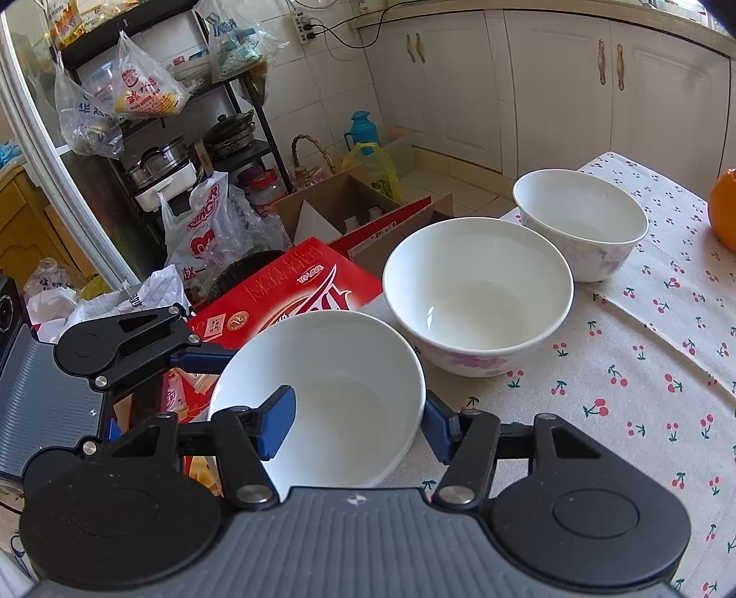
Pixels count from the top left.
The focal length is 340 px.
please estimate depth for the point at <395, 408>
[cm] I'd say 15.2 centimetres.
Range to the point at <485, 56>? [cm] Around 88.7 centimetres.
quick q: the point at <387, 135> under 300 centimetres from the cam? yep
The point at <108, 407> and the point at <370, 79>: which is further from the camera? I'd go with the point at <370, 79>.
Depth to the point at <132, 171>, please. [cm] 90.6 centimetres from the camera.
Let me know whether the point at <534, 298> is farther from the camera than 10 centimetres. yep
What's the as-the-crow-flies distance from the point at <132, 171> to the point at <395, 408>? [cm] That's roughly 120.8 centimetres.
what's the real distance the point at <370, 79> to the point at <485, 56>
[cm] Around 74.3 centimetres.
